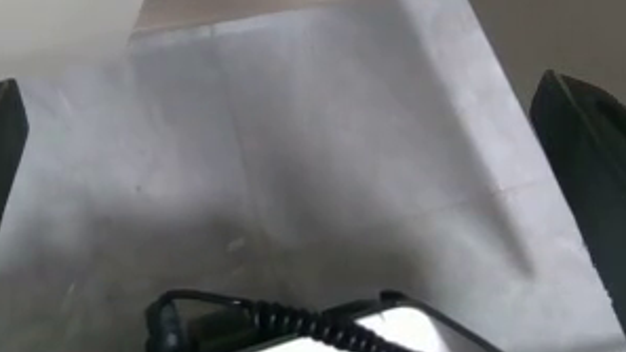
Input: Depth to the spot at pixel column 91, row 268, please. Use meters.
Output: 0.676 meters.
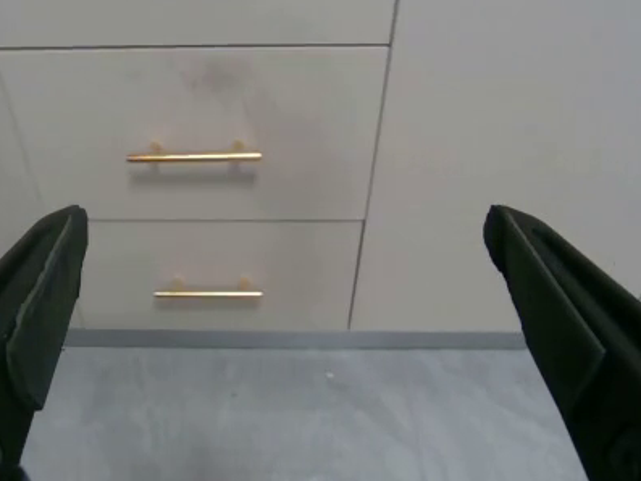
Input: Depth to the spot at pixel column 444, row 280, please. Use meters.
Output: 0.818 meters.
